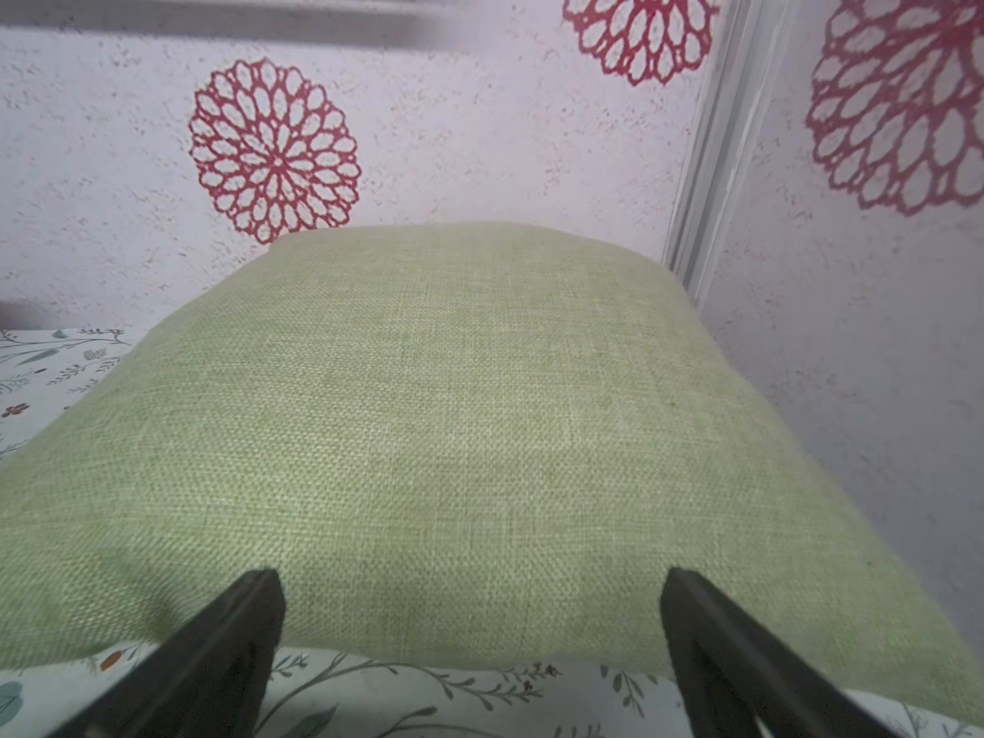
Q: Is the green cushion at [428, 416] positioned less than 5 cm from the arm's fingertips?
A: Nope.
